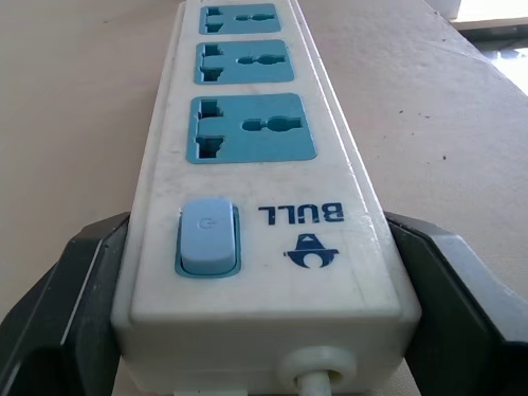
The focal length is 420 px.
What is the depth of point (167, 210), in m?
0.09
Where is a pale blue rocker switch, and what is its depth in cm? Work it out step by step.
Position in the image: (210, 236)
Edges: (178, 237), (237, 237)
Apparent size = 237 - 178 = 59 px
True size: about 1.2 cm
Depth = focal length * true size / apparent size = 420 * 1.2 / 59 = 8.5 cm
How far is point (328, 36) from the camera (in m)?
0.24
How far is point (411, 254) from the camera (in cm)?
8.0
